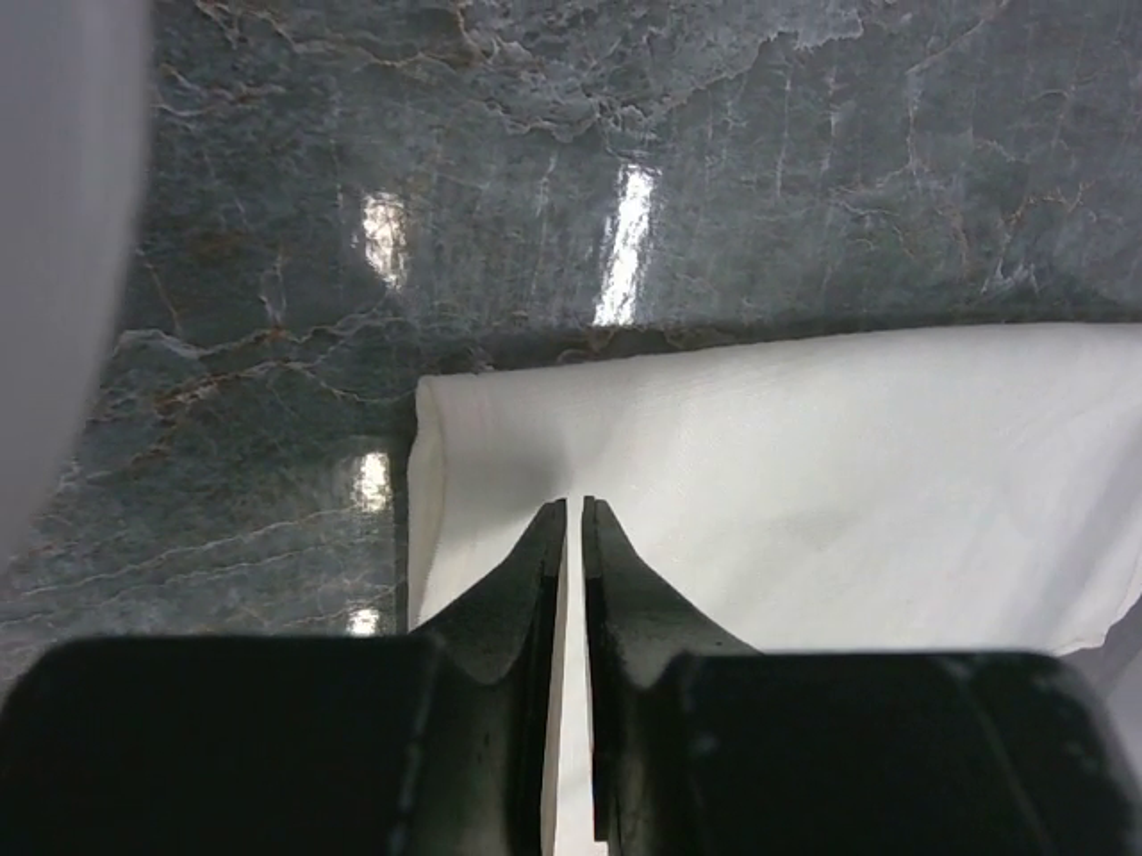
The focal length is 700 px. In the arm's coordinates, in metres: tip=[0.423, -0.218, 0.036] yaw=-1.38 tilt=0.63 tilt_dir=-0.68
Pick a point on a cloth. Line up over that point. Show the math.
Cloth: at (918, 489)
Going straight down, the gripper lands at: (523, 465)
Offset right in the image ≈ 0.179 m
Offset up in the image ≈ -0.069 m
Image right, in the arm's axes = (cos(yaw), sin(yaw)) = (cos(-1.38), sin(-1.38)) = (0.190, -0.982)
Image up, in the arm's axes = (-sin(yaw), cos(yaw)) = (0.982, 0.190)
Move = offset right × image right + offset up × image up = 0.179 × (0.190, -0.982) + (-0.069) × (0.982, 0.190) = (-0.034, -0.189) m
Target = tip + move = (0.423, -0.218) + (-0.034, -0.189) = (0.389, -0.407) m
Distance to move = √((-0.034)² + (-0.189)²) = 0.192 m
Lined up before moving (within 0.02 m)? 0.192 ≥ 0.02, so no
